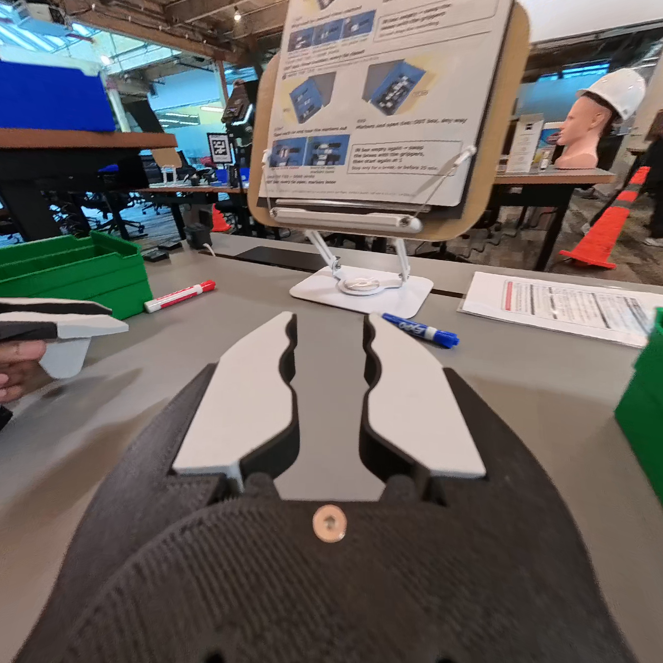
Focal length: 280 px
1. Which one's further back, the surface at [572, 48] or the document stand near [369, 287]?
The surface at [572, 48], it's more distant.
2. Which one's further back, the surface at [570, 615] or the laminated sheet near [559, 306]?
The laminated sheet near [559, 306], it's more distant.
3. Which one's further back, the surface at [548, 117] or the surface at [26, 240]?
The surface at [548, 117], it's more distant.
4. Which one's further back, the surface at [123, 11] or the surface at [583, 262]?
The surface at [123, 11], it's more distant.
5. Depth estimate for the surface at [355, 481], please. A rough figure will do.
About 21 centimetres from the camera.
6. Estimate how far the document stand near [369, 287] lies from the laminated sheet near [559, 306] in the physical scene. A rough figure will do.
~29 centimetres
